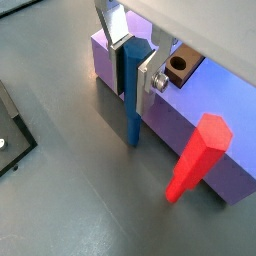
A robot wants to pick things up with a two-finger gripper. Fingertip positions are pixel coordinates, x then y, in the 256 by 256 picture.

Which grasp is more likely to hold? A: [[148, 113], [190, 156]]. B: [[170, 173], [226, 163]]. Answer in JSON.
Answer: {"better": "B", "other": "finger_hits_object"}

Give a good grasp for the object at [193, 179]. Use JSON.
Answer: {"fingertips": [[173, 135], [221, 186]]}

